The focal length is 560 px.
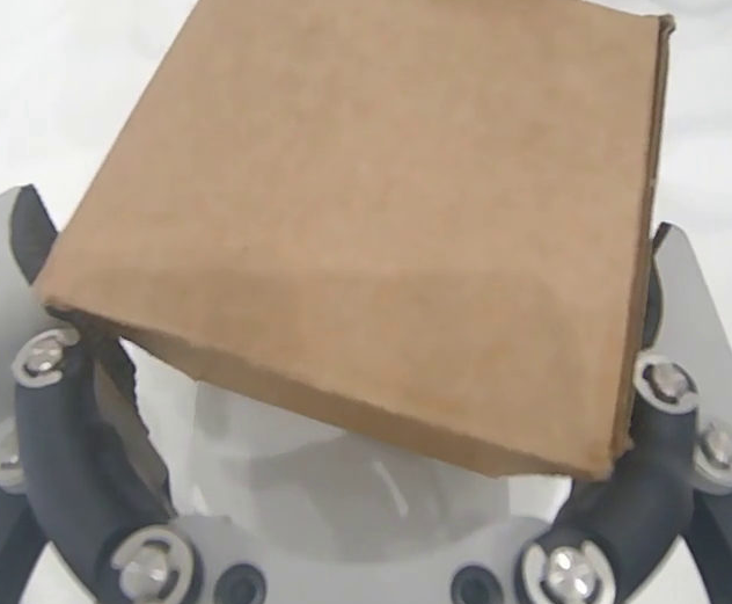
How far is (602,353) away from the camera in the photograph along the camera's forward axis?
0.080 metres

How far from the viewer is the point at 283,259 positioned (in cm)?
8.2

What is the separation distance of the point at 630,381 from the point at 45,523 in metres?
0.079

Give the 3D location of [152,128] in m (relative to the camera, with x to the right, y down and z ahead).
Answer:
(-0.036, -0.029, 0.089)

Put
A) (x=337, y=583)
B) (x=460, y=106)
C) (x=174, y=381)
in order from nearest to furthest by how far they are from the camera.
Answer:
(x=337, y=583)
(x=460, y=106)
(x=174, y=381)

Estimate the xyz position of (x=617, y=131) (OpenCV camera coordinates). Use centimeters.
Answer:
(4.3, -2.9, 9.0)

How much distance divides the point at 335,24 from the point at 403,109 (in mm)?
23

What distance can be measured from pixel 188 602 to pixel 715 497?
7.2 centimetres

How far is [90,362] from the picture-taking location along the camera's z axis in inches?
3.33

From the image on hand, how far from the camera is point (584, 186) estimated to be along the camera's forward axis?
8.6 cm

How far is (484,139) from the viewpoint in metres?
0.088

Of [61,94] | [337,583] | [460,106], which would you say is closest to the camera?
[337,583]

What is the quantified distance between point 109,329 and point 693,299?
0.324 ft

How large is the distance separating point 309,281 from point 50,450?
0.040 m

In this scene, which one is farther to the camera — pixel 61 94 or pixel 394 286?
pixel 61 94

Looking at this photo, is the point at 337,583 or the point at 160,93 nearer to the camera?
the point at 337,583

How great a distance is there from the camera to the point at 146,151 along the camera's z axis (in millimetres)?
88

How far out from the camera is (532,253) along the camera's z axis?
82 millimetres

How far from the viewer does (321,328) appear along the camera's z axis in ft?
0.260

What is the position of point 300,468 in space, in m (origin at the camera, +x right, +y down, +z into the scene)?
(-0.017, 0.043, 0.156)

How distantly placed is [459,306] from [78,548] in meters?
0.056

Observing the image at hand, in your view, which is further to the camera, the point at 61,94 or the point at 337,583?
the point at 61,94

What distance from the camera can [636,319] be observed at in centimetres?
8.3
